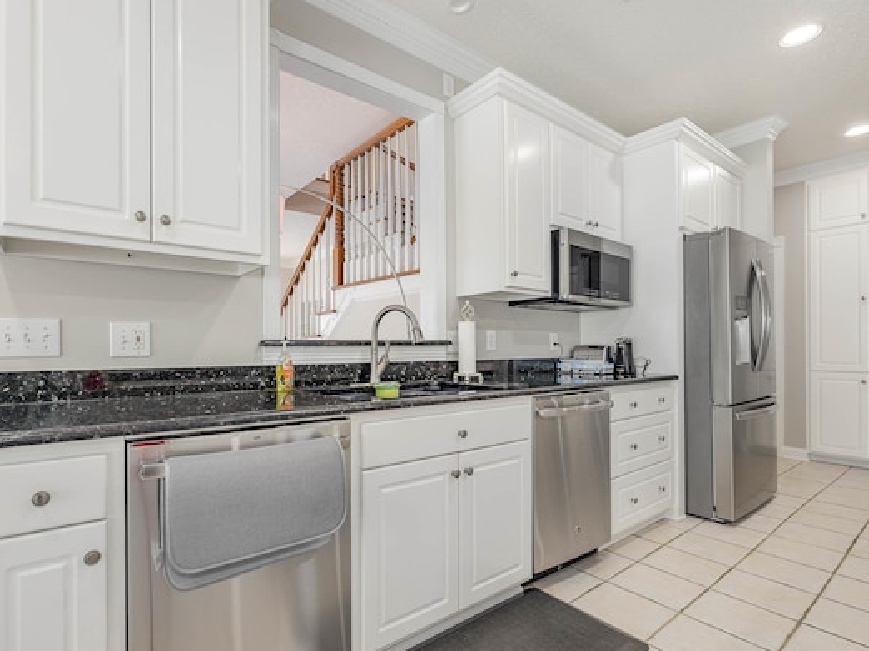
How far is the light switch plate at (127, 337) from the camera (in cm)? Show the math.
Edge pixels: (108, 339), (151, 339)
Real size ≈ 14.9 cm
Apparent size = 151 - 108 = 43 px
Focal length ≈ 480 px
Distance from the camera = focal length * real size / apparent size = 480 * 14.9 / 43 = 166.3 cm
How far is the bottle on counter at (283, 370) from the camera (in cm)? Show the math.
Edge pixels: (285, 339), (285, 409)
Real size ≈ 26.3 cm
Apparent size = 409 - 339 = 70 px
Distance from the camera = focal length * real size / apparent size = 480 * 26.3 / 70 = 180.3 cm
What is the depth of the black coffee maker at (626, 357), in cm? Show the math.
Edge pixels: (621, 337), (626, 378)
Real size ≈ 26.2 cm
Apparent size = sqrt((626 - 621)^2 + (378 - 337)^2) = 41 px
Distance from the camera = focal length * real size / apparent size = 480 * 26.2 / 41 = 306.7 cm
